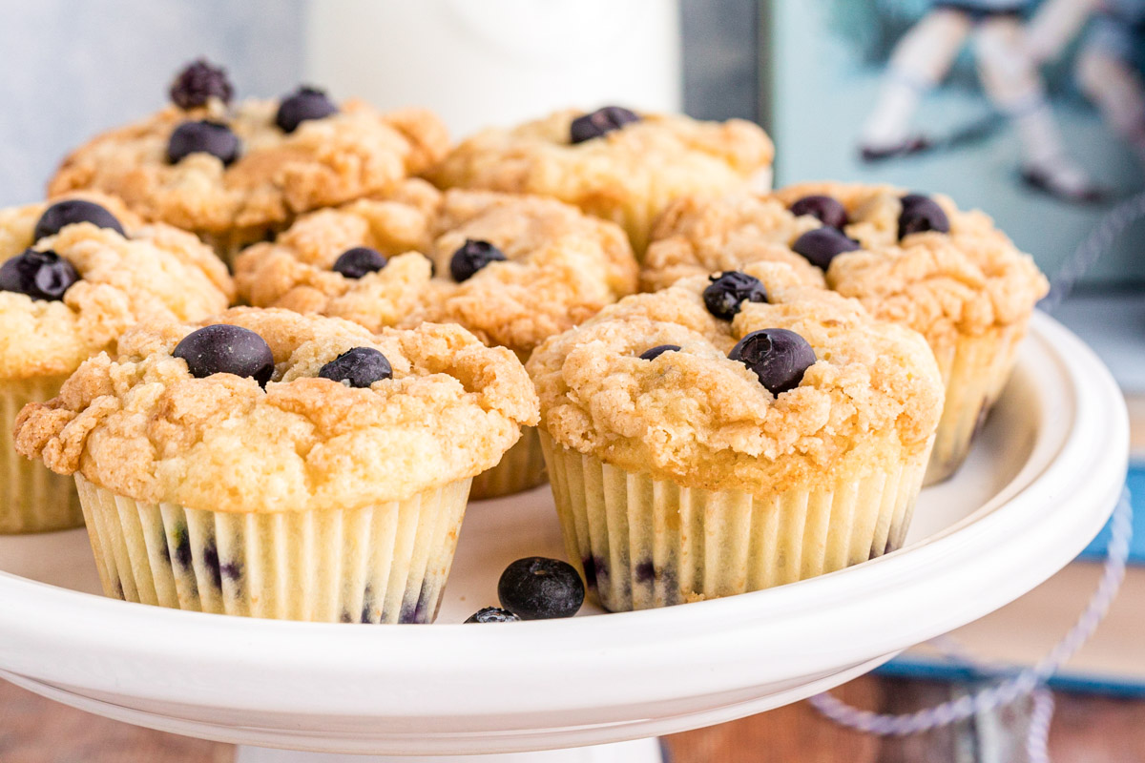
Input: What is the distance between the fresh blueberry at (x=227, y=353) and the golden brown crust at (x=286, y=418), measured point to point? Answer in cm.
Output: About 1.8 cm.
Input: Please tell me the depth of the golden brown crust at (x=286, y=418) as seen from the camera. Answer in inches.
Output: About 9.2 in.
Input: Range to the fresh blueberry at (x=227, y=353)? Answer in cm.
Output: About 24.5 cm.
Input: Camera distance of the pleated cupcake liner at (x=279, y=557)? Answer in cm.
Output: About 23.8 cm.
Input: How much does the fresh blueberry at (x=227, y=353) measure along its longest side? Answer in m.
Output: About 0.015 m.
